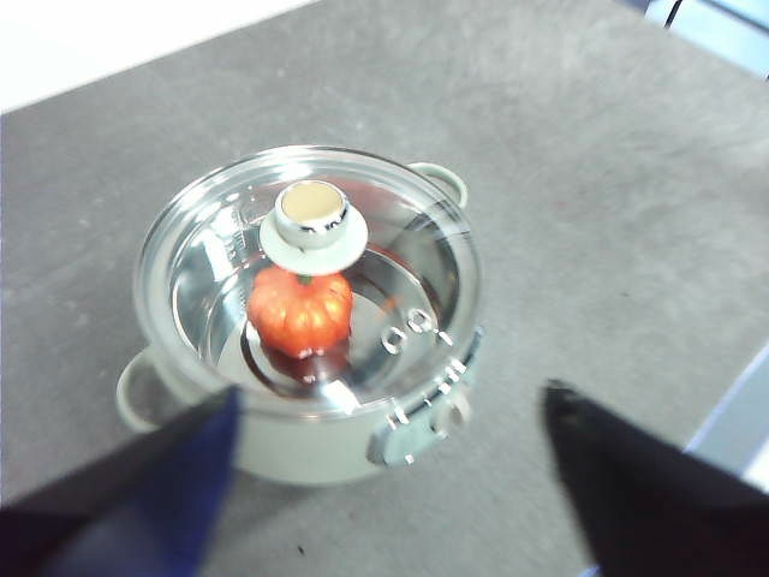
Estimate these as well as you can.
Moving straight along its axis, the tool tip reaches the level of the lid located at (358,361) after 308 mm.
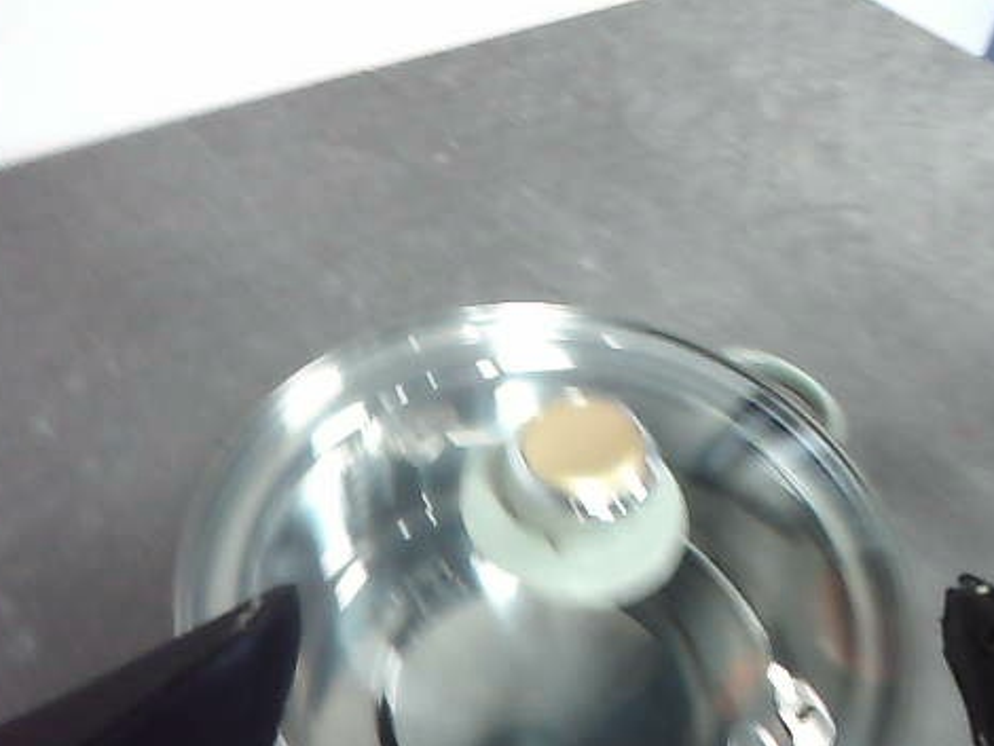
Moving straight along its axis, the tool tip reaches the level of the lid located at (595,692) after 236 mm.
